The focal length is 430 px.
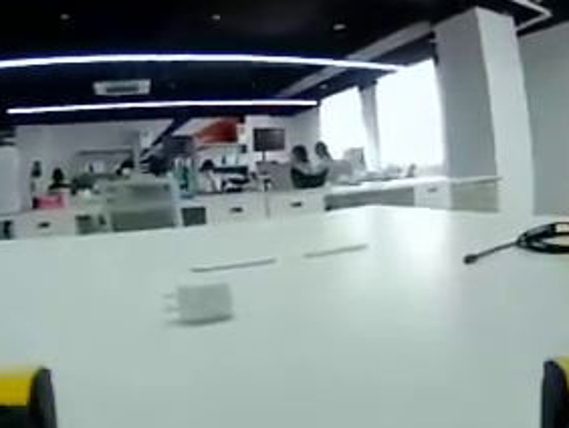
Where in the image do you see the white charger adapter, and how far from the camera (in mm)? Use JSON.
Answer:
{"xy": [202, 299], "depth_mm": 383}

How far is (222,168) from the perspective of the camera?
19.609 feet

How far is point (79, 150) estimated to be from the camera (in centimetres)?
547.5

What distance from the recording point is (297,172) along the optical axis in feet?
12.15

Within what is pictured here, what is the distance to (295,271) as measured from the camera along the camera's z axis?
581 mm

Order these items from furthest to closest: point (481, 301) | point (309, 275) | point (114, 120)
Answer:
point (114, 120)
point (309, 275)
point (481, 301)

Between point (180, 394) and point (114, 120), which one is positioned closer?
point (180, 394)

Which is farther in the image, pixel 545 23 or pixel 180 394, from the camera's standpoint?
pixel 545 23

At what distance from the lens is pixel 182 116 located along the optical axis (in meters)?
5.87

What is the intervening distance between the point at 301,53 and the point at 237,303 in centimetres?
552.8

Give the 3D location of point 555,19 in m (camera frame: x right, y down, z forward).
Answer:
(3.484, -2.405, 4.201)

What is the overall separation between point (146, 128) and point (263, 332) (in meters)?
5.88

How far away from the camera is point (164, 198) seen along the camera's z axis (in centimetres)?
220.8

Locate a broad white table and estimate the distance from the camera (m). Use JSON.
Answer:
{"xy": [305, 396], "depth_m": 0.244}

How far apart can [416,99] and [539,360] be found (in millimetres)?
5948

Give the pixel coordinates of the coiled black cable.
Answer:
[561, 237]

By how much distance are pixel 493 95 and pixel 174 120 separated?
167.26 inches

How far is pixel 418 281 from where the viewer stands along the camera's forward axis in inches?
18.50

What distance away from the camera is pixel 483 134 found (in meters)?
4.19

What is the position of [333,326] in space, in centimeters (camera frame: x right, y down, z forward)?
(4.3, 9.9, 36.3)
